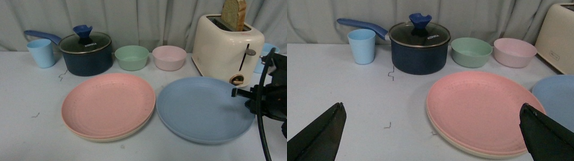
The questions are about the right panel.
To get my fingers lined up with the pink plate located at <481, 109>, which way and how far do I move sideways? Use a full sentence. Lining my fingers up with the pink plate located at <481, 109> takes a sideways move of 5.7 inches right.
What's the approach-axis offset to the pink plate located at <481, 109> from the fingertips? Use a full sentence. Ignoring sideways offset, the pink plate located at <481, 109> is ahead of the fingertips along the approach axis by 10.1 inches.
